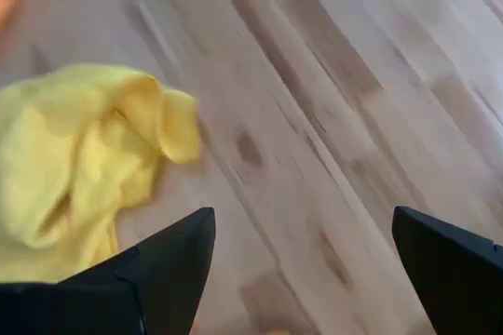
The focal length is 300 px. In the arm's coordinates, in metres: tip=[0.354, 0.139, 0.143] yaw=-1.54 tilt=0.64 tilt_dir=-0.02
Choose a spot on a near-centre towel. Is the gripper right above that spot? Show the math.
Near-centre towel: pixel (69, 158)
Where the gripper would land: (284, 241)
Gap right in the image ~ -0.166 m
Gap up in the image ~ 0.057 m
Image right, in the arm's axes = (cos(yaw), sin(yaw)) = (cos(-1.54), sin(-1.54)) = (0.031, -1.000)
Image up, in the arm's axes = (-sin(yaw), cos(yaw)) = (1.000, 0.031)
Move = gap right * image right + gap up * image up = -0.166 * (0.031, -1.000) + 0.057 * (1.000, 0.031) = (0.052, 0.168) m
Goal = tip + move = (0.354, 0.139) + (0.052, 0.168) = (0.406, 0.307) m
Distance to move = sqrt(0.052**2 + 0.168**2) = 0.176 m
Lined up (within 0.02 m)? 0.176 >= 0.02, so no
